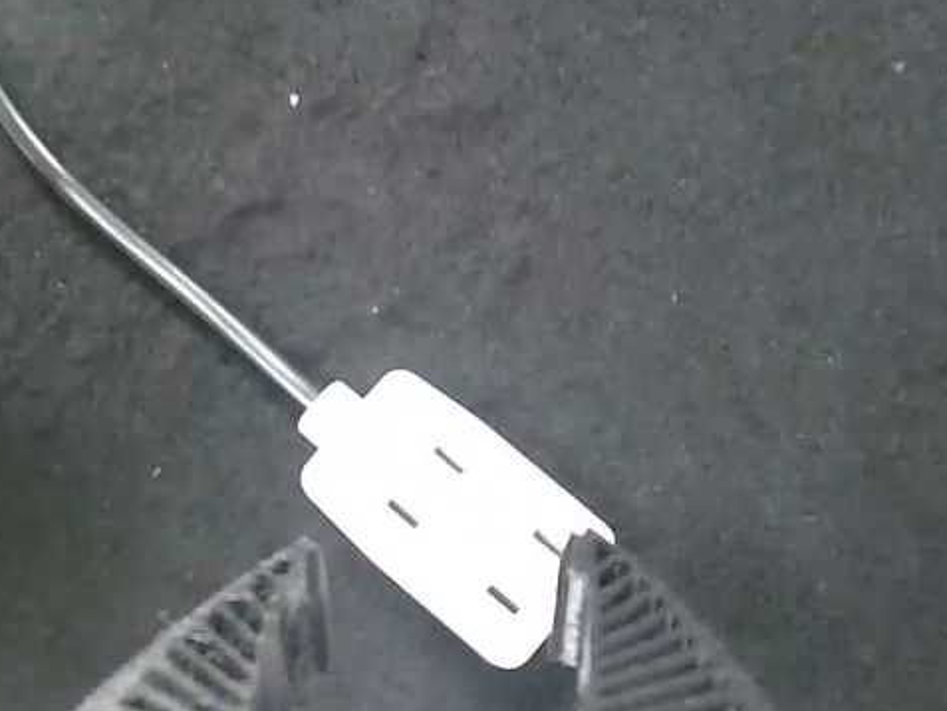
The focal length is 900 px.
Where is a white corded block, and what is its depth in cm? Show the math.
Position in the image: (447, 509)
Endpoints: (385, 573), (499, 436)
Size in pixels = sqrt((499 - 385)^2 + (573 - 436)^2) = 178 px
Actual size ≈ 2.9 cm
Depth = focal length * actual size / size in pixels = 900 * 2.9 / 178 = 14.7 cm
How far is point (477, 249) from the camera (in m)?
0.17
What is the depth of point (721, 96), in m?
0.18
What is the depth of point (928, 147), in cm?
17.6
